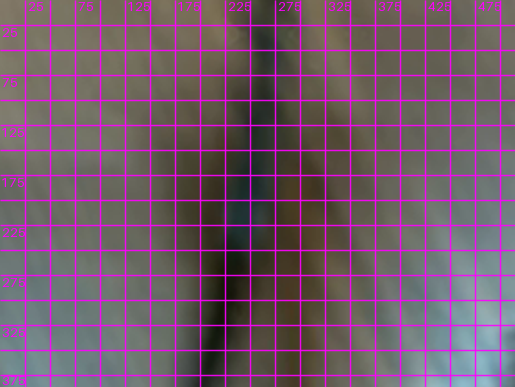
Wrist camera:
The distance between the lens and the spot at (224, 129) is fifteen centimetres.
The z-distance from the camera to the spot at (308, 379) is sixteen centimetres.
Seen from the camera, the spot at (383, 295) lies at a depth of sixteen centimetres.
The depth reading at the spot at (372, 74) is fifteen centimetres.
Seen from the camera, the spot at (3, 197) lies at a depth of fifteen centimetres.
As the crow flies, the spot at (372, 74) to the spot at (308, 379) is seven centimetres.
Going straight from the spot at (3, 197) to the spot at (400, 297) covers nine centimetres.
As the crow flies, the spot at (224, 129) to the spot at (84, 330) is five centimetres.
